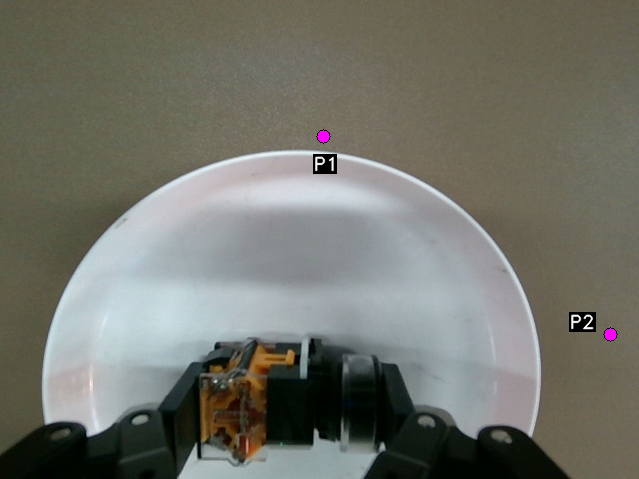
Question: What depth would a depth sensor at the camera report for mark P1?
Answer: 14.9 centimetres

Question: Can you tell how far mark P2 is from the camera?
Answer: 17.0 centimetres

